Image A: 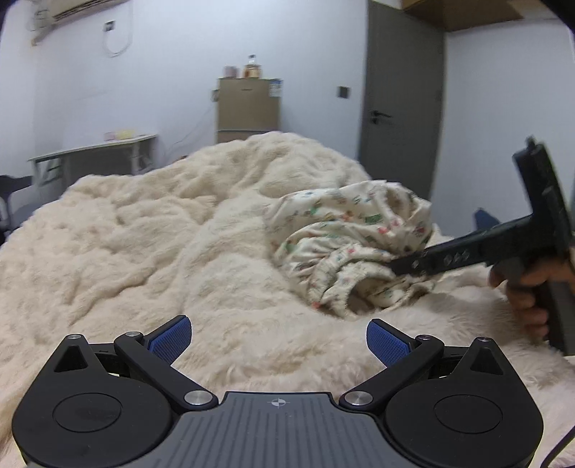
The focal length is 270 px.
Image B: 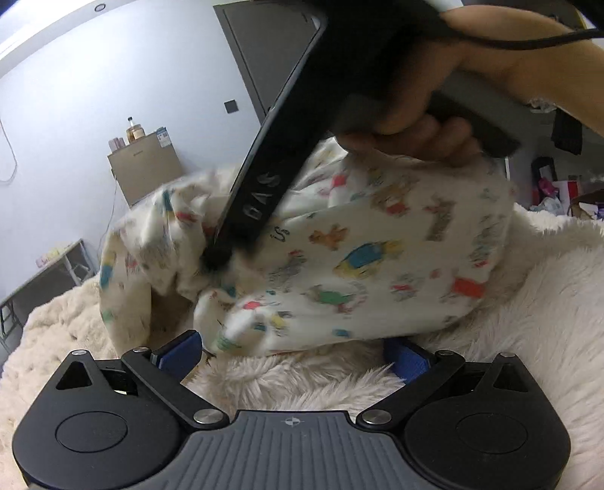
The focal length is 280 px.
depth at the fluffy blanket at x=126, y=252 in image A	532 mm.
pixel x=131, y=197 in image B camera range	1393 mm.
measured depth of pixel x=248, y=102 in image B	1852 mm.
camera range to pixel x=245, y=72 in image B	1744 mm.
